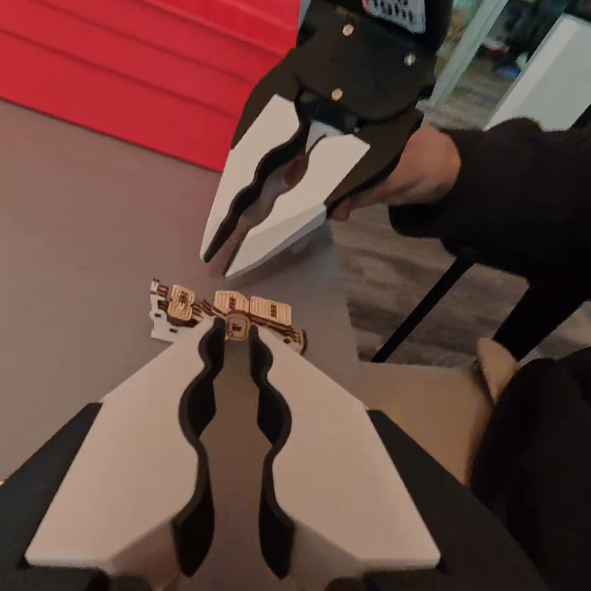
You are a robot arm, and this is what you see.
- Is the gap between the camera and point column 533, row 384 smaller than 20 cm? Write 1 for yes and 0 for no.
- 0
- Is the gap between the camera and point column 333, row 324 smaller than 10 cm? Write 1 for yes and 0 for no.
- 0
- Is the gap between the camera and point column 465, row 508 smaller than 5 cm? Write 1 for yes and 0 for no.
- 0
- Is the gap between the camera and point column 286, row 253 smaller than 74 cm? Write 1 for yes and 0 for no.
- 1
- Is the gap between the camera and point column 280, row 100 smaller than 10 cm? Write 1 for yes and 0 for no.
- 0
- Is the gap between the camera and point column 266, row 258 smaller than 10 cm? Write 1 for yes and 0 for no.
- 0
